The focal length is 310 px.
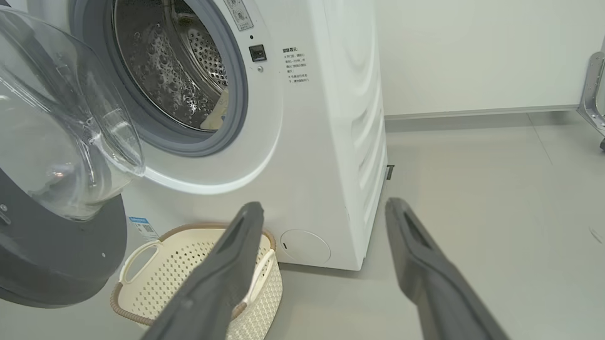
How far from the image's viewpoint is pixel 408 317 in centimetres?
52.5

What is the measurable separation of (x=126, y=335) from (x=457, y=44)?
1.091 meters

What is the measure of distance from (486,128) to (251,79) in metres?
0.877

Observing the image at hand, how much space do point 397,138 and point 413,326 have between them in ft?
2.223

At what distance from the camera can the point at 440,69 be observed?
0.916 m

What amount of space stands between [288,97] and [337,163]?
12.0 cm

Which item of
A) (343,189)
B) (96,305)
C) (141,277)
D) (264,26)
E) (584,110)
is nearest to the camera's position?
(264,26)

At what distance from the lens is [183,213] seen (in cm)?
68.2

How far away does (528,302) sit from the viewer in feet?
1.617

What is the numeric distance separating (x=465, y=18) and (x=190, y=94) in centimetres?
75.8

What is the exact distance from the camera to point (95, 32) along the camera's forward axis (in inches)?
20.67

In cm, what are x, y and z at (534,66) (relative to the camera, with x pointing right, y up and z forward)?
(66.8, 29.9, 83.2)

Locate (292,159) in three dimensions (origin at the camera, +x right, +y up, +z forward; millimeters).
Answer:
(-15, 17, 485)

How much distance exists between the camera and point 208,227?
0.662m

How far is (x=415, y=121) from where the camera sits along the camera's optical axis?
3.742ft

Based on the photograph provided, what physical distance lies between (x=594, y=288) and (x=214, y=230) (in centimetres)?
70.8

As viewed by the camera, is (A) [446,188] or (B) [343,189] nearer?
(B) [343,189]

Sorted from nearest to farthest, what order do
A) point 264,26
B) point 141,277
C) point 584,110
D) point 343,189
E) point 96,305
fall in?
point 264,26 < point 343,189 < point 141,277 < point 96,305 < point 584,110

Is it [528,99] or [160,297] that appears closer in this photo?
[160,297]

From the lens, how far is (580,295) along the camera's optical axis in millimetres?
478

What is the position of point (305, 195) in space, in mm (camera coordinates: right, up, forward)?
(5, -42, 524)

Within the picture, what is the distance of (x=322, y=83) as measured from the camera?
39.6cm
